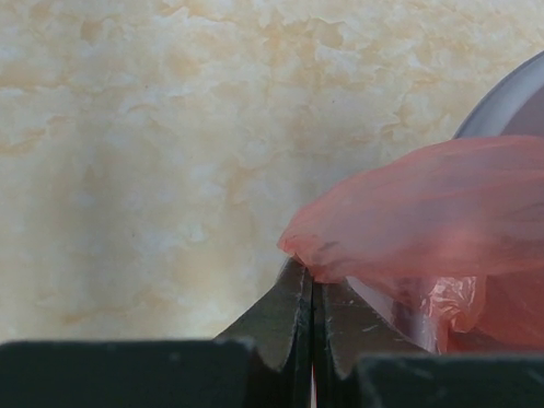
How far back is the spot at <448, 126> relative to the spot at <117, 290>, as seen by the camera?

8.9 cm.

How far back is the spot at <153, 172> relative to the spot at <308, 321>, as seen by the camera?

28.1 cm.

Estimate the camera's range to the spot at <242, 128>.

39.9 cm.

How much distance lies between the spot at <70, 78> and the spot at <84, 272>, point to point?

14.9 cm.

